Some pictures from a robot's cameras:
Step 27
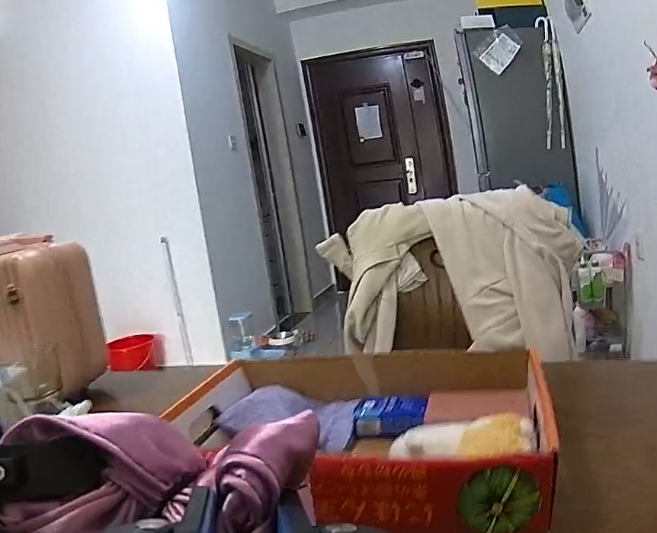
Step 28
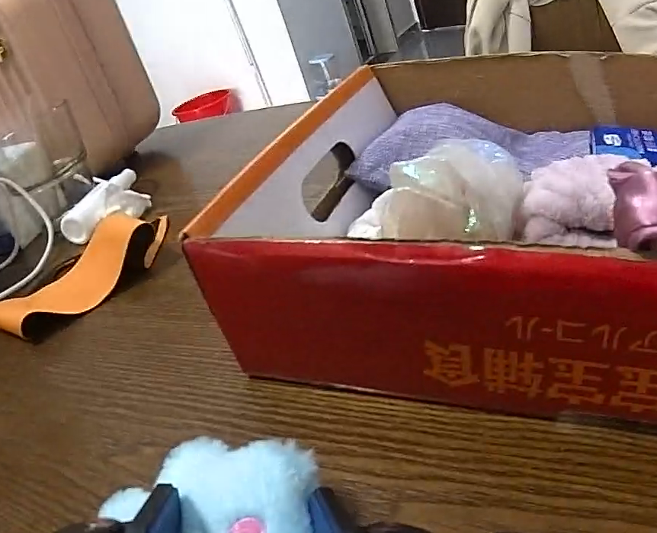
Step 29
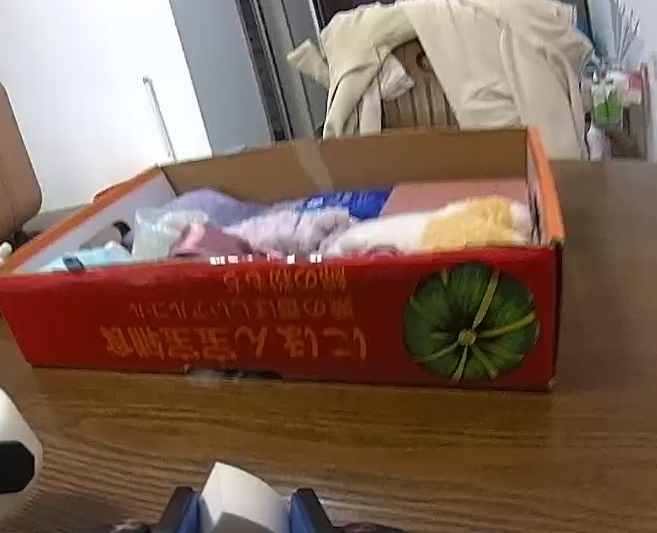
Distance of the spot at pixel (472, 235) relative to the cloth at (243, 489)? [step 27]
about 1158 millimeters
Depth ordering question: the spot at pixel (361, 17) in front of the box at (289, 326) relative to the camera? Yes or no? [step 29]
no
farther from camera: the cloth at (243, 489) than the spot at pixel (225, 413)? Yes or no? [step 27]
no
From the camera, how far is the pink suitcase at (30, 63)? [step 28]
about 452 millimeters
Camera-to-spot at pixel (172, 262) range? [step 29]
about 269 millimeters
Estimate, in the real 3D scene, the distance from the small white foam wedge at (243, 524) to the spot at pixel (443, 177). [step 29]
about 364 millimeters
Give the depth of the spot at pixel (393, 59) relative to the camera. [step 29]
about 1073 millimeters
